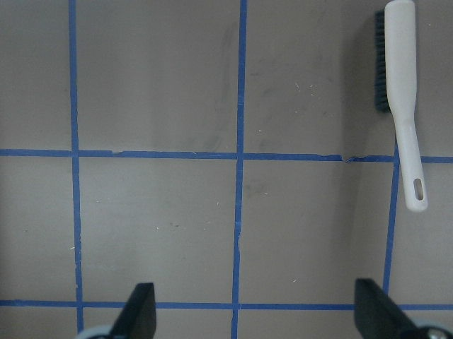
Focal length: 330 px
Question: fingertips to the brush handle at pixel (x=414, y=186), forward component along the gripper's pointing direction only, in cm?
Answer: 25.9 centimetres

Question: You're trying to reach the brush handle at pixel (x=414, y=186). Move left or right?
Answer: right

